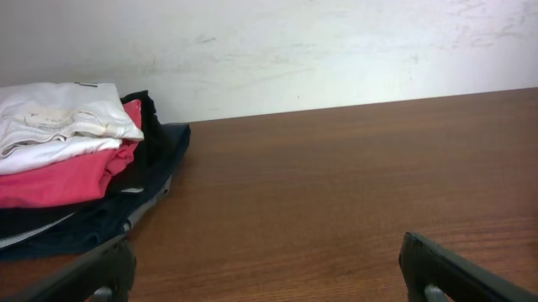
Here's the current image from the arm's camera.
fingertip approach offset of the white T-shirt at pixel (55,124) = 0.267 metres
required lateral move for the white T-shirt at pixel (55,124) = left
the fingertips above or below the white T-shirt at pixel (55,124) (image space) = below
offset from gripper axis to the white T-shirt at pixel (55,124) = left by 0.287 metres and down by 0.054 metres
